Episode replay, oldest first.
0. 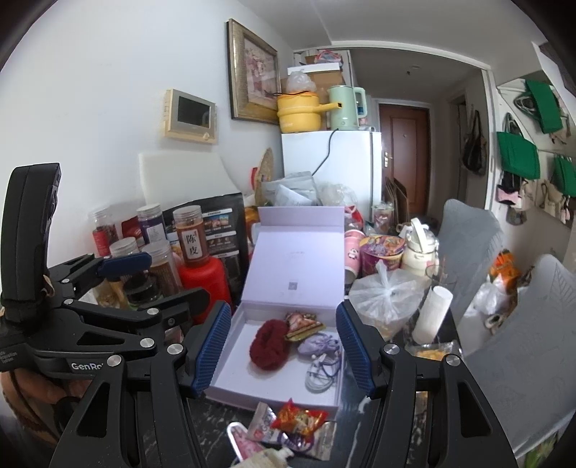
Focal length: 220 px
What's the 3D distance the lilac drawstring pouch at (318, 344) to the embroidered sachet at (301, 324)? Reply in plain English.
About 50 millimetres.
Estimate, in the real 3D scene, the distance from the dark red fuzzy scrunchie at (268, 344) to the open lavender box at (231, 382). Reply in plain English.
I'd say 102 millimetres.
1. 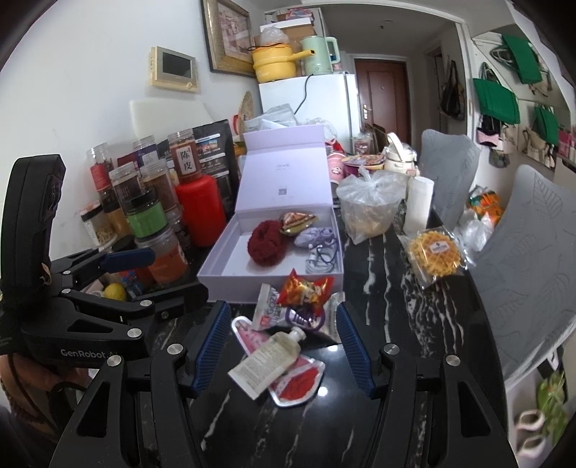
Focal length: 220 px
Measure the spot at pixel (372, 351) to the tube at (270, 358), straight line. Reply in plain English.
I'd say 191 millimetres.
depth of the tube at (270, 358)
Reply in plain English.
Close to 236 millimetres.
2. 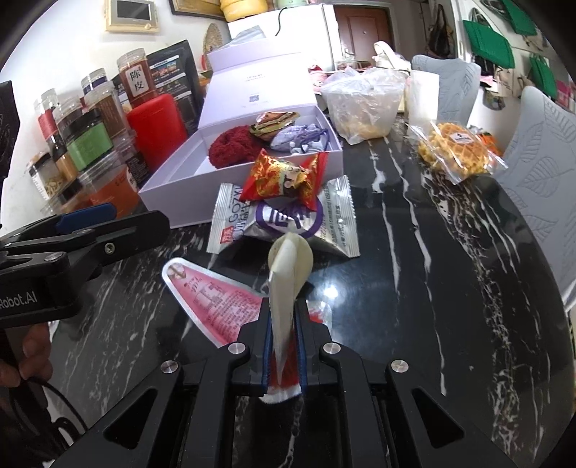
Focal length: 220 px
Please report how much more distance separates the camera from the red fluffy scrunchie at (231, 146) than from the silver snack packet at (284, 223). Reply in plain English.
103 millimetres behind.
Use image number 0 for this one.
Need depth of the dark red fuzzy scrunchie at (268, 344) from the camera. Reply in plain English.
370 millimetres, roughly.
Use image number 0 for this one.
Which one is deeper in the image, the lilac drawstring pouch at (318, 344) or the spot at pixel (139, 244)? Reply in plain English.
The spot at pixel (139, 244).
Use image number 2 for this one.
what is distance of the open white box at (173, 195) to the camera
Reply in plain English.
Estimated at 210 millimetres.
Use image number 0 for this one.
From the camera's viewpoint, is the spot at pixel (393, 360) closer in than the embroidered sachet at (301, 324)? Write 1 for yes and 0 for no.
1
